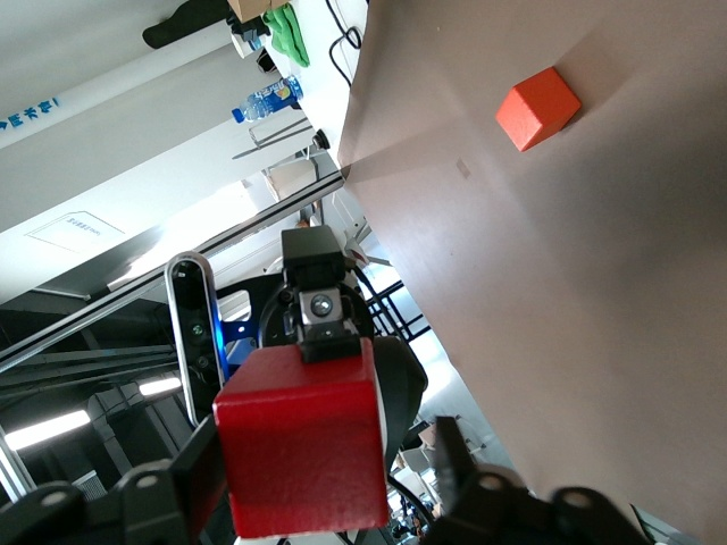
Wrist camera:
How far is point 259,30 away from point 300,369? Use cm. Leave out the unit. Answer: 127.3
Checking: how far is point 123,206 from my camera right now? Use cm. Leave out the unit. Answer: 269.4
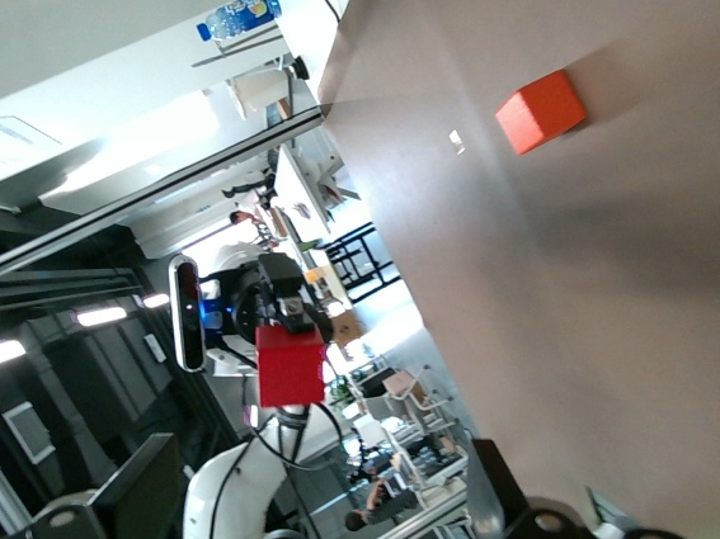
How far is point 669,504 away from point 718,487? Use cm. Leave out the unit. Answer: 12.9
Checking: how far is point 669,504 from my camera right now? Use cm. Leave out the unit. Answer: 62.0
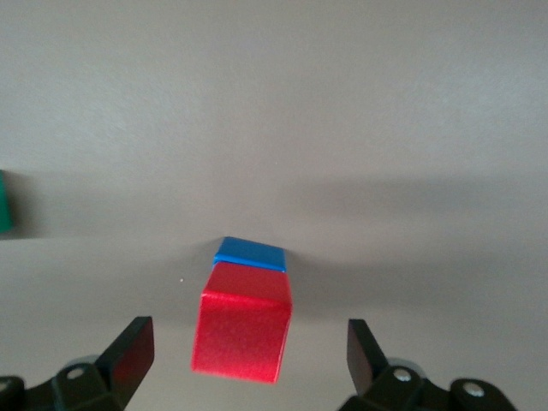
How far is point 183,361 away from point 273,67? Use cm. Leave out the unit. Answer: 25.4
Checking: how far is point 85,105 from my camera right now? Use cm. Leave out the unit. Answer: 25.0
